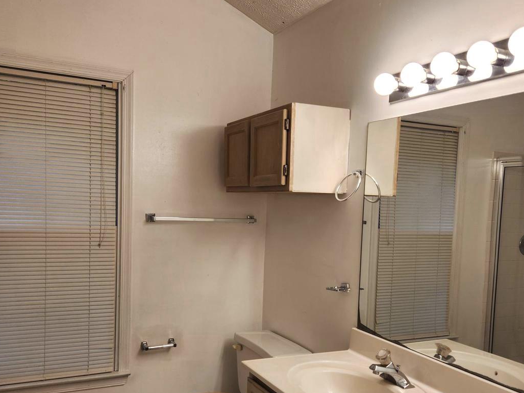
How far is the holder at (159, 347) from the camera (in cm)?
289.8
